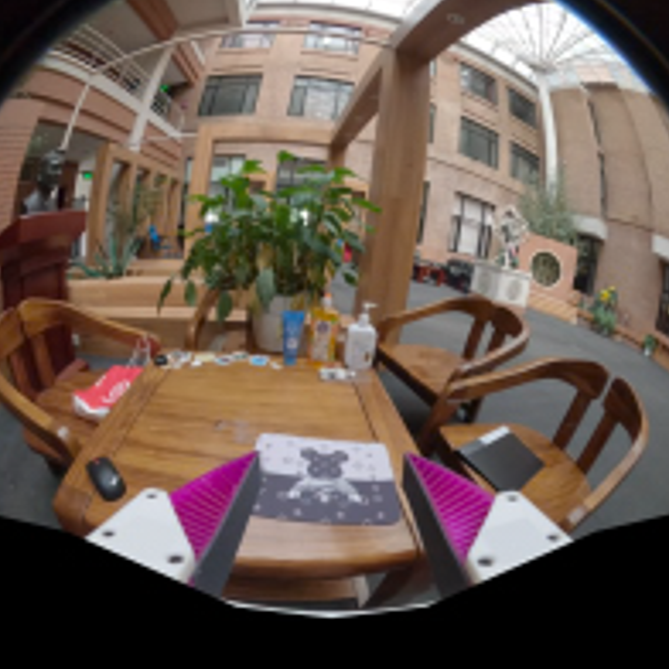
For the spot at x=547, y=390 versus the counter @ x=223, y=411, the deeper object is the spot at x=547, y=390.
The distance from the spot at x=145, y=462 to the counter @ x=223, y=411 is 22.5 cm.
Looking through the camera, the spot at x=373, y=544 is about 34.9 cm away.
